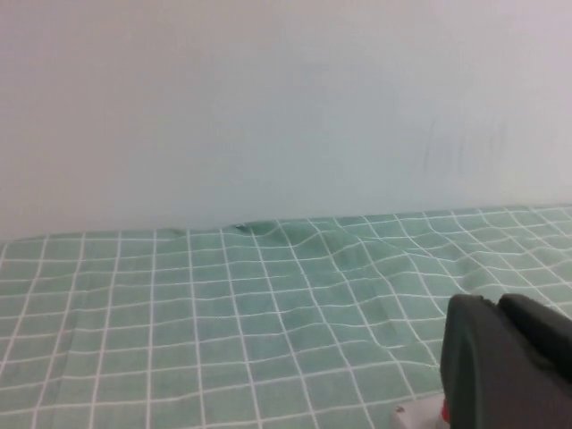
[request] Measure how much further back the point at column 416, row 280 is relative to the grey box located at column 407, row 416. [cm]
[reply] 28.3 cm
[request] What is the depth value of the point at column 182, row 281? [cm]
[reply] 68.0 cm
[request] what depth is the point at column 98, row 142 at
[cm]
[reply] 73.1 cm
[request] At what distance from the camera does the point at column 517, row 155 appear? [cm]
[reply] 86.6 cm
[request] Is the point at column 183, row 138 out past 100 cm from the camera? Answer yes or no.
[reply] no
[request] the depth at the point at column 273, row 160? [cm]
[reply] 78.9 cm
